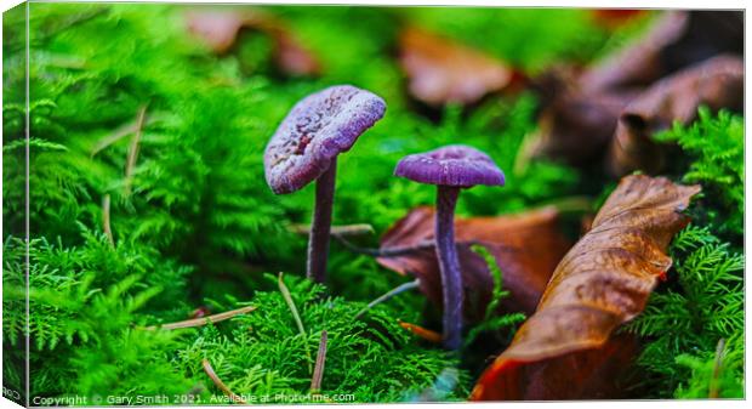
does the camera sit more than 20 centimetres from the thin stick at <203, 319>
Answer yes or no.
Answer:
Yes
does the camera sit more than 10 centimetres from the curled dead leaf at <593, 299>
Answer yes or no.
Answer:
Yes
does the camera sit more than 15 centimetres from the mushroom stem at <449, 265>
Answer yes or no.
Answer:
Yes
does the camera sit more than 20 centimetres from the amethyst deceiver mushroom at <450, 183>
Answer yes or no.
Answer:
Yes
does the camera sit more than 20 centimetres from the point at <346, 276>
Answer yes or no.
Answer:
Yes
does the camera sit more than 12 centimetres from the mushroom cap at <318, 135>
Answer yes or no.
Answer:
Yes
